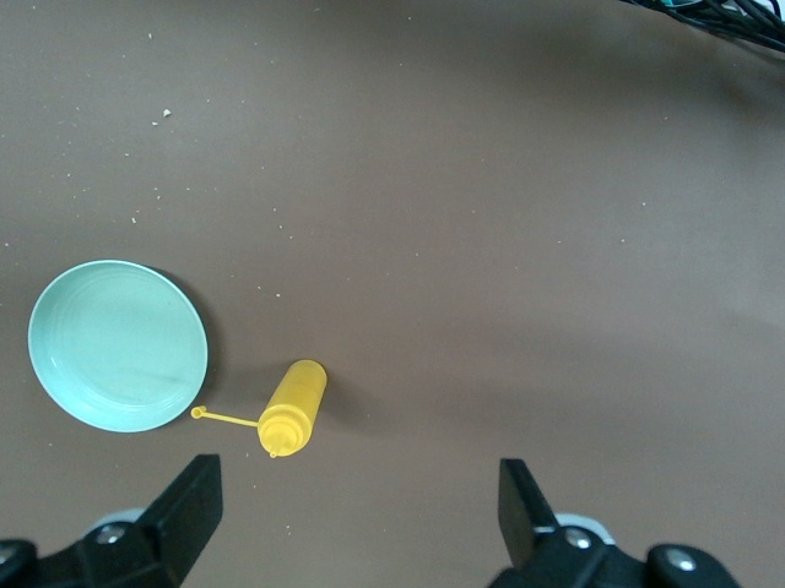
How big is the sideways gap from the hand to the mustard at x=294, y=404, and which way?
A. 78 mm to the left
B. 78 mm to the right
Answer:
A
The mustard at x=294, y=404: how far in front of the fingers, along the direction the hand points?
A. 264 mm
B. 550 mm
C. 1145 mm
Answer:
A
